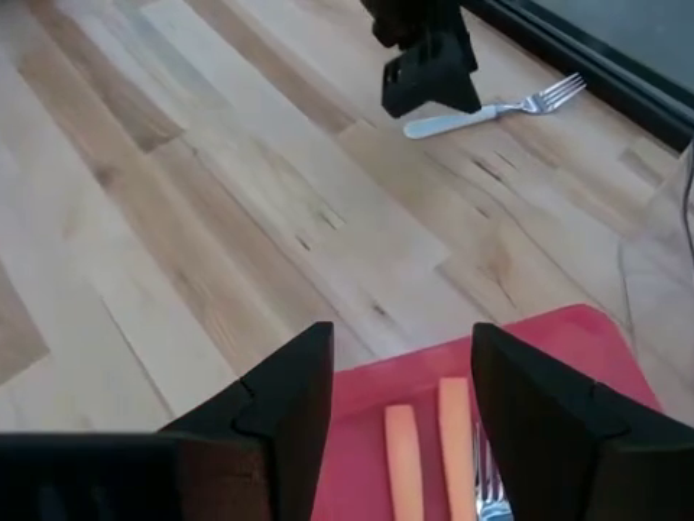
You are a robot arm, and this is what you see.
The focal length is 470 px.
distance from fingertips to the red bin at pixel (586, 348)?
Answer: 19 centimetres
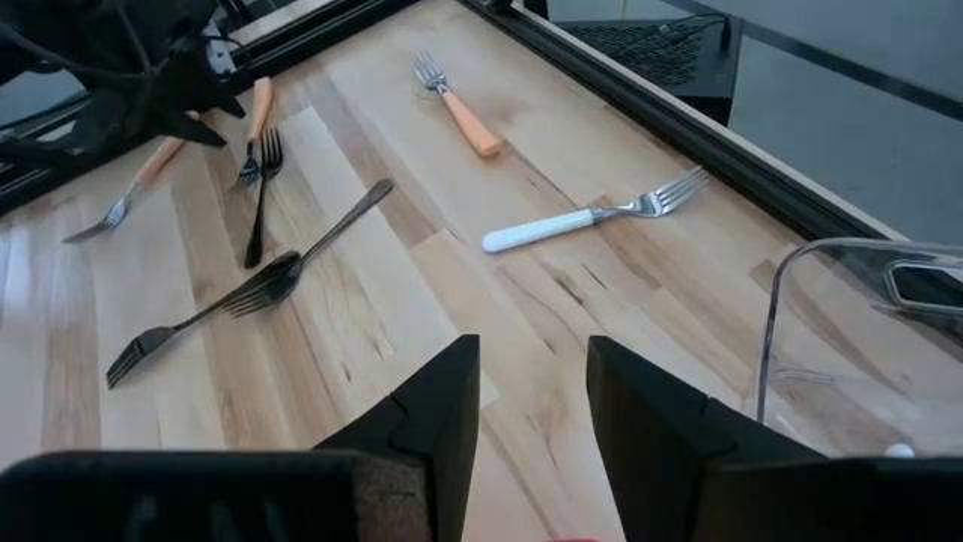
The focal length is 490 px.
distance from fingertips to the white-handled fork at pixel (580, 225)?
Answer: 27 centimetres
